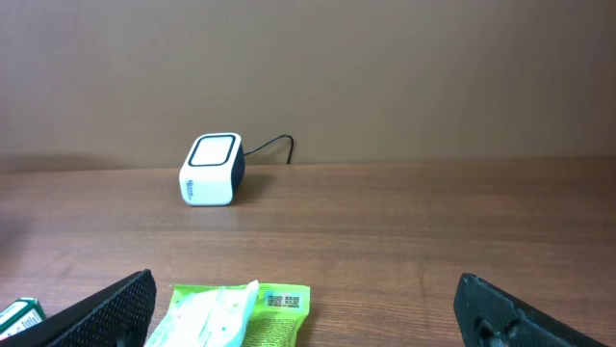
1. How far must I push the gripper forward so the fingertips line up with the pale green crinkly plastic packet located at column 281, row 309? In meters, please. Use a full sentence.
The axial distance from the jaws to the pale green crinkly plastic packet located at column 281, row 309 is 0.144 meters.
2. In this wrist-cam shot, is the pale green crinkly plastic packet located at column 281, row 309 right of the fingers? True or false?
False
